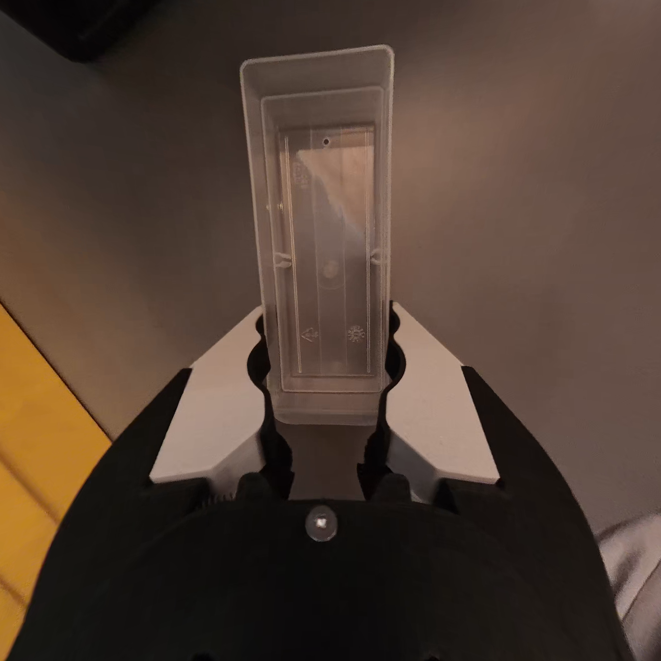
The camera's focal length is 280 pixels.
Order the spot at pixel (38, 274) and the spot at pixel (63, 82) by distance to the camera: which is closest?

The spot at pixel (63, 82)

which one is more distant the spot at pixel (42, 419) or the spot at pixel (595, 139)

The spot at pixel (42, 419)

Tell me the distance from the viewpoint to the spot at pixel (352, 362).

6.2 inches

Need to know the nearer one: the spot at pixel (596, 107) or the spot at pixel (202, 451).

The spot at pixel (202, 451)

Tell me the distance between the spot at pixel (352, 362) and the spot at pixel (596, 107).

6.5 inches

